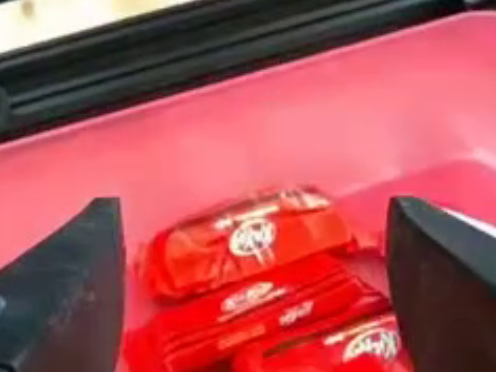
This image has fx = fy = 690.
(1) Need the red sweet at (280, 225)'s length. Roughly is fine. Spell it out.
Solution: Eight centimetres
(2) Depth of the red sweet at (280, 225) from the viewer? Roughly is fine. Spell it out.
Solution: Twenty-six centimetres
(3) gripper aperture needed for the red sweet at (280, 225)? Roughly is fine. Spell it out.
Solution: Three centimetres
